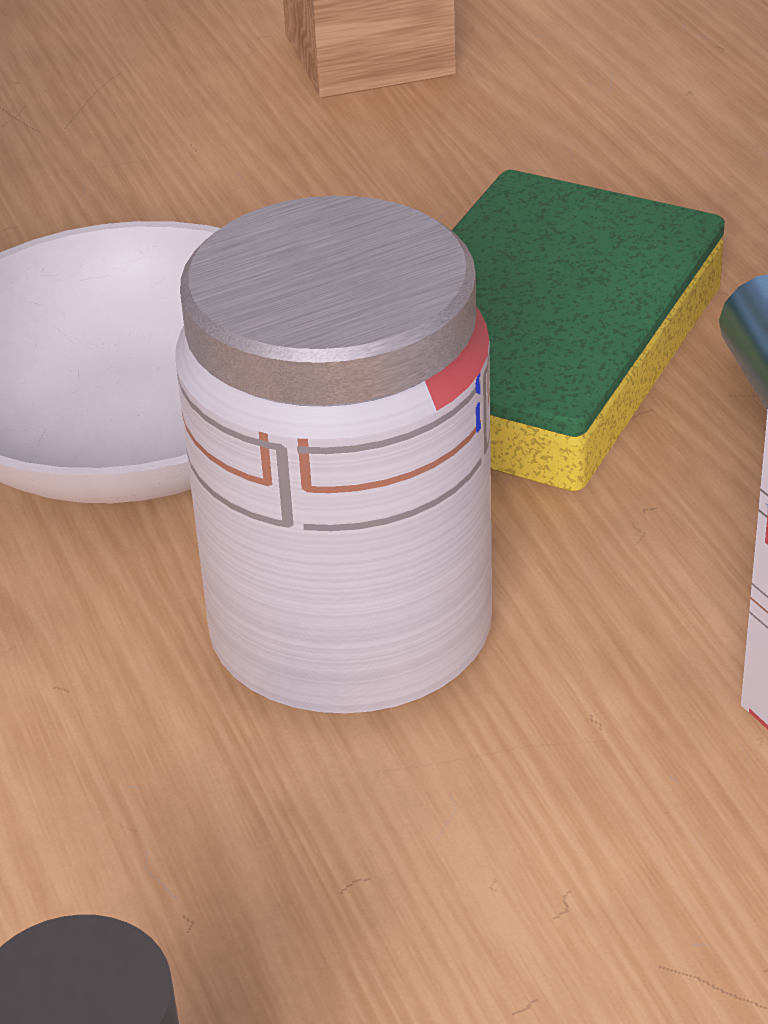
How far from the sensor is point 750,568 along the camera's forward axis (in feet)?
1.83

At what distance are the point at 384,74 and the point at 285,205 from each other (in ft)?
0.90

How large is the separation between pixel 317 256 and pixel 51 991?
0.20 meters

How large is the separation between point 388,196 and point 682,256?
12.0 centimetres

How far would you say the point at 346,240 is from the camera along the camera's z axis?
484mm

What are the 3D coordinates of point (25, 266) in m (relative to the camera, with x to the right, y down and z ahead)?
(-0.104, -0.072, 0.631)

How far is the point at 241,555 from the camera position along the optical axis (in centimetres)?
49.2

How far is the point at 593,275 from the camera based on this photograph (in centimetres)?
61.8

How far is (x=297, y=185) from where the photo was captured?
0.71m

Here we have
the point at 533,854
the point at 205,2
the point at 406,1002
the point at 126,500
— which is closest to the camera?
the point at 406,1002

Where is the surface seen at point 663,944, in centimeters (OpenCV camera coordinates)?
(6.0, 9.3, 46.4)

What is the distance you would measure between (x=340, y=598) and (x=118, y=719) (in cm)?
7.1

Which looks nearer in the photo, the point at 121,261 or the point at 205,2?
the point at 121,261

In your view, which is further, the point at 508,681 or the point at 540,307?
the point at 540,307

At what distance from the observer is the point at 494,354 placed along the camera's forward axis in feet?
1.94

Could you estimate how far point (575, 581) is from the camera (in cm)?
55.5

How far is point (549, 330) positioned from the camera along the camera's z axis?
0.60 m
